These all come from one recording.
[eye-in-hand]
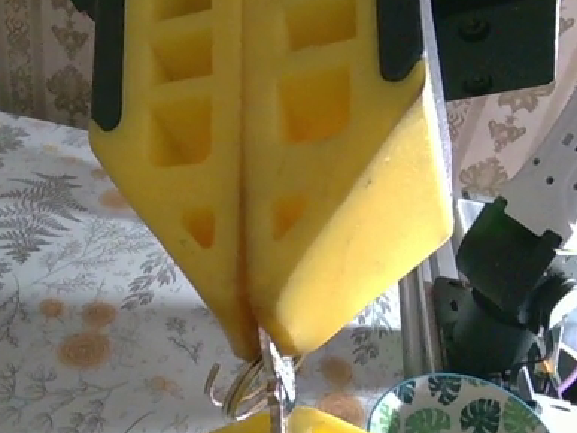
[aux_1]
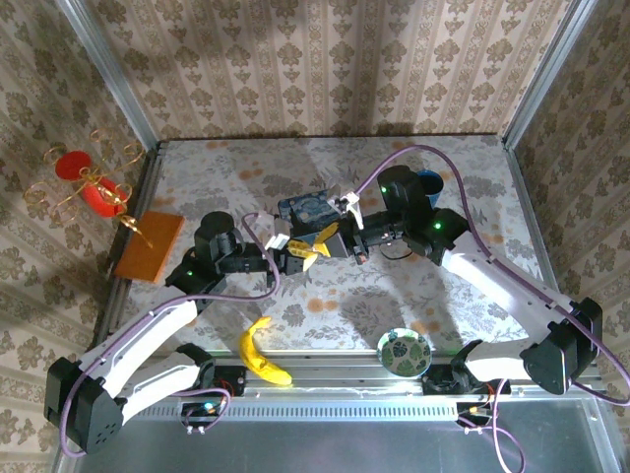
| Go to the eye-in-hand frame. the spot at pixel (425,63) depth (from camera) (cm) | 7.4 |
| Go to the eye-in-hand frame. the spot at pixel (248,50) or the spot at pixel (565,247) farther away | spot at pixel (565,247) |
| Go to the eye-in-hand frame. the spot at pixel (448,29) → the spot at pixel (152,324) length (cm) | 40.5 |
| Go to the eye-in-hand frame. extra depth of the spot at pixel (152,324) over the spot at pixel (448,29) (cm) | 35.4 |
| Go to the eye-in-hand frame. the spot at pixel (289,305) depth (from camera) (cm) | 7.4 |
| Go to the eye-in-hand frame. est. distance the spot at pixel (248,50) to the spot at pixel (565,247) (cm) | 37.8 |
